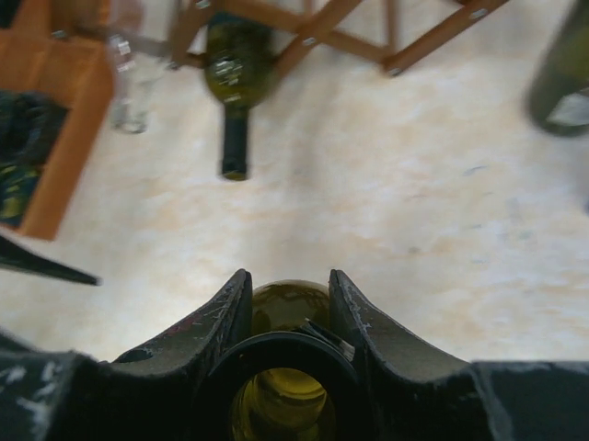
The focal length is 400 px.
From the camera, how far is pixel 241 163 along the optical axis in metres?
0.378

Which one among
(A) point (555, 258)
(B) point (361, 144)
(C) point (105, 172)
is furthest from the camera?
(C) point (105, 172)

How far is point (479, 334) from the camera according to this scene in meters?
0.366

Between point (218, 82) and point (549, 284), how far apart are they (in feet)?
1.209

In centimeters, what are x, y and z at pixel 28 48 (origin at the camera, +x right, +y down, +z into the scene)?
(-39.1, -25.5, 59.2)

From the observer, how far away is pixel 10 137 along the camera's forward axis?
0.510m

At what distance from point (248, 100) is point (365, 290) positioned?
22.4 cm

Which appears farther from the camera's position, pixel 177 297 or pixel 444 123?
pixel 177 297

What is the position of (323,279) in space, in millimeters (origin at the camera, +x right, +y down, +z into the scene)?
(31, 62, 419)

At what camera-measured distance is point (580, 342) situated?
342mm

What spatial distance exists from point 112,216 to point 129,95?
209 millimetres

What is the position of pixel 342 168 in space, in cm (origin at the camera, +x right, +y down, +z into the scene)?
(5.4, -5.7, 44.0)

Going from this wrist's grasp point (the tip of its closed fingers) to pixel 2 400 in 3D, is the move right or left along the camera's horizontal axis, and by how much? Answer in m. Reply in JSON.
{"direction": "left", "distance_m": 0.023}

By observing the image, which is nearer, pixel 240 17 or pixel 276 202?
pixel 240 17

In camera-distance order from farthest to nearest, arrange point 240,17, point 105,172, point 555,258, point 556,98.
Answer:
1. point 105,172
2. point 240,17
3. point 555,258
4. point 556,98

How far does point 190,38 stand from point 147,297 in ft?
0.958

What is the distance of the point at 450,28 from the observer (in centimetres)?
36.4

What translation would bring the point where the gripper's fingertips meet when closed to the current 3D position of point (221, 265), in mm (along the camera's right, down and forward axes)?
(-83, 30, 308)

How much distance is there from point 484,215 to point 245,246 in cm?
25.4

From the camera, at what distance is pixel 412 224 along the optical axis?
1.329 ft

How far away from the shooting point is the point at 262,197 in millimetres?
460

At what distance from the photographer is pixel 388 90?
0.443 meters

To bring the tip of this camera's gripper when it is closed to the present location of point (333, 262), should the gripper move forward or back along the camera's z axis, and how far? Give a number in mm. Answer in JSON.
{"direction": "forward", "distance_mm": 272}

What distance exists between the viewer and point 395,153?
0.426 meters

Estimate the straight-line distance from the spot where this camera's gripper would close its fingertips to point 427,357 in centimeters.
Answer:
8.1

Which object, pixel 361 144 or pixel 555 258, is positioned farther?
pixel 361 144

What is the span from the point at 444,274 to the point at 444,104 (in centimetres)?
18.2
